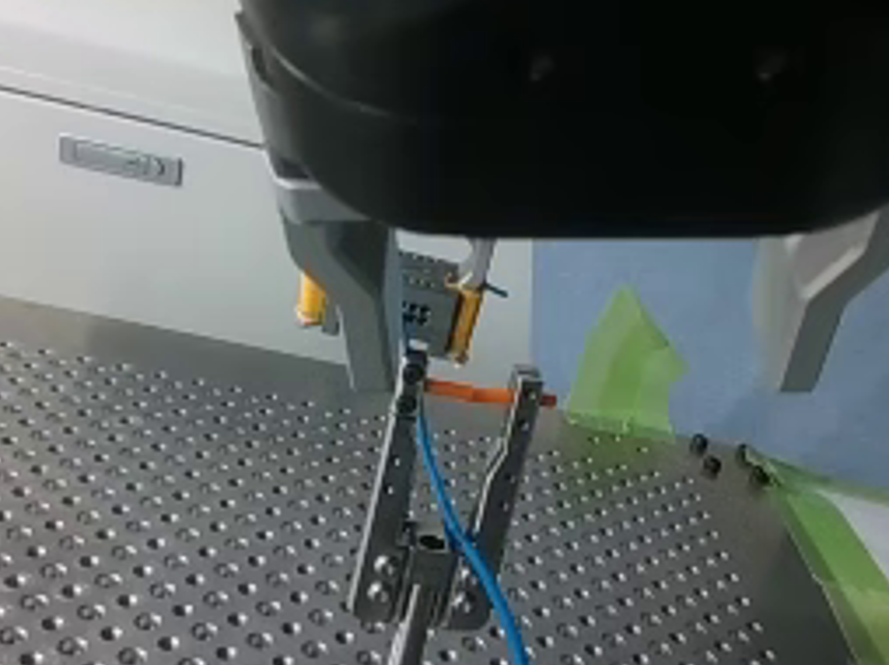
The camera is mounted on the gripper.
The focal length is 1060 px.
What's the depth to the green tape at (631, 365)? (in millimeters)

approximately 677 millimeters

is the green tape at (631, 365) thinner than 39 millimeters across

no

